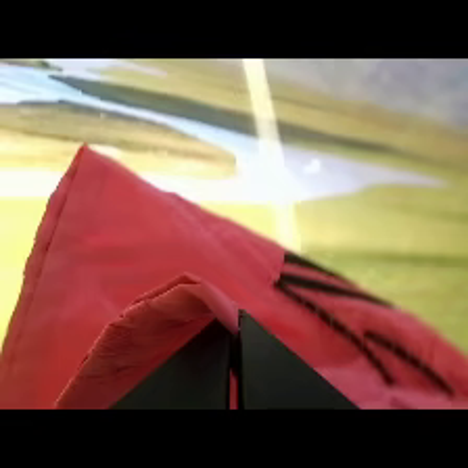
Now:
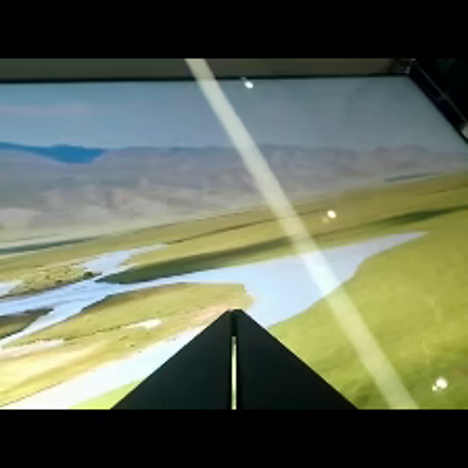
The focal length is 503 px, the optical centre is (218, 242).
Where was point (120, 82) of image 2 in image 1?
out of view
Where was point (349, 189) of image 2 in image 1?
[407, 110]
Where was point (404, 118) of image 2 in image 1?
out of view
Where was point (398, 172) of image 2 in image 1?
[462, 114]
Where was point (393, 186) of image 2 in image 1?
[454, 129]
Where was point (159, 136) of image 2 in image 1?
out of view
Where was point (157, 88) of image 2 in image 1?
out of view
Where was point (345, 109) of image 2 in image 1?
out of view
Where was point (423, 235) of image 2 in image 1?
out of view
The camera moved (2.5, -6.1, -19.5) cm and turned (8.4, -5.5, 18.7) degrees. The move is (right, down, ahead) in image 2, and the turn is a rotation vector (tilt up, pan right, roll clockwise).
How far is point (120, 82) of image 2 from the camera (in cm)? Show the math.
In image 1: out of view, so can't triangulate
Depth by eye ≈ 79.0 cm
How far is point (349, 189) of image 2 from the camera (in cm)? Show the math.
In image 1: (407, 110)
Lens distortion: small
With the camera's turn undone = (407, 110) rotated by (-8.4, 5.5, -18.7) degrees = (414, 121)
Shift in y = 121 − 189 = -68 px
Pixels from centre = 121 − 242 = -121 px
Depth = (focal length × move down − pixels from centre × move ahead) ÷ shift = (503 × (-6.1) − (-121) × (-19.5)) ÷ (-68) = (-3068.3 − 2359.5) ÷ (-68) = -5427.8 ÷ (-68) = 79.8 cm
